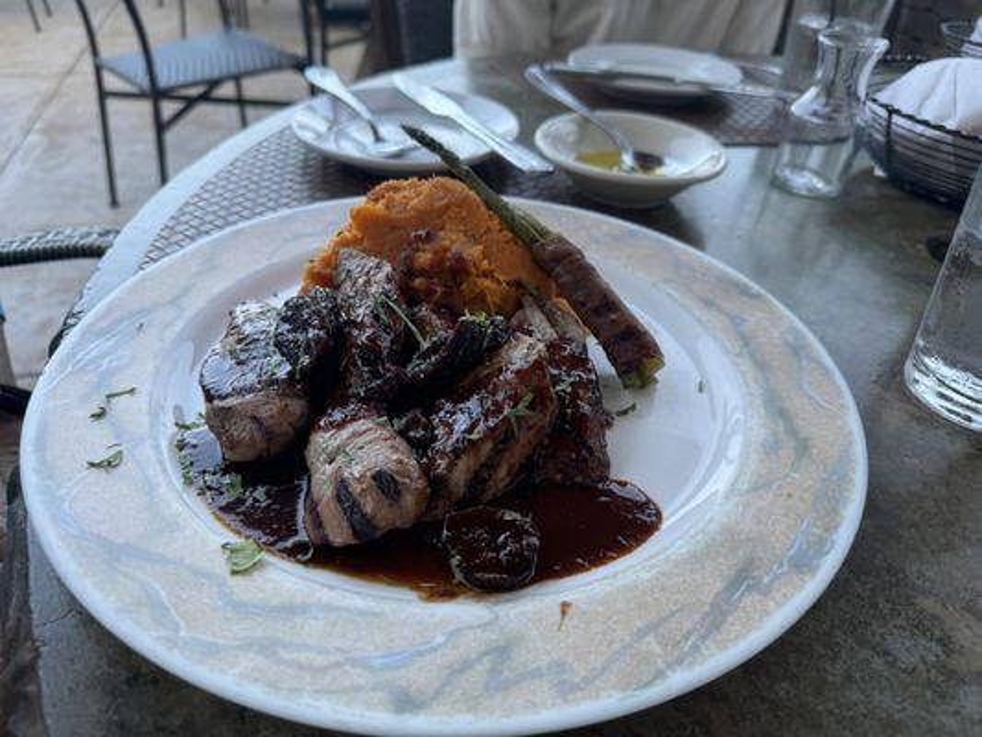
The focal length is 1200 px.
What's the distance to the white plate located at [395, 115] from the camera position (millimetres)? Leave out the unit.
794

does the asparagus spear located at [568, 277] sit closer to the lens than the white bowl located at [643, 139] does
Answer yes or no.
Yes.

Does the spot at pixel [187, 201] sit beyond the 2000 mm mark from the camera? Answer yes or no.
No.

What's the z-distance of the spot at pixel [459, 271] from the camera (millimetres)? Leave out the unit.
586

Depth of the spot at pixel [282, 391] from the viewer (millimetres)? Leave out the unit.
515

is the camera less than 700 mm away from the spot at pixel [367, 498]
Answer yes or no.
Yes.

